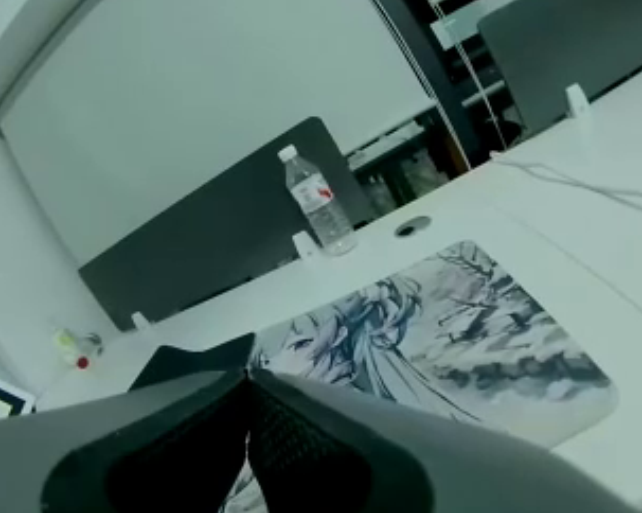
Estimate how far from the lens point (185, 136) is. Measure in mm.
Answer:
Approx. 776 mm
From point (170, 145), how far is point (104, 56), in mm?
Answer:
Approx. 358 mm
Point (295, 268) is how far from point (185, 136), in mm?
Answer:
Approx. 478 mm
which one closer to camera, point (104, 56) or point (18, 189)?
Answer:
Point (104, 56)
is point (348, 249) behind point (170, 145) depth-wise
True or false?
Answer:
False
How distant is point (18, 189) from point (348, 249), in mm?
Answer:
Approx. 1172 mm
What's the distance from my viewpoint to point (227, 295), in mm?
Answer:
Approx. 732 mm
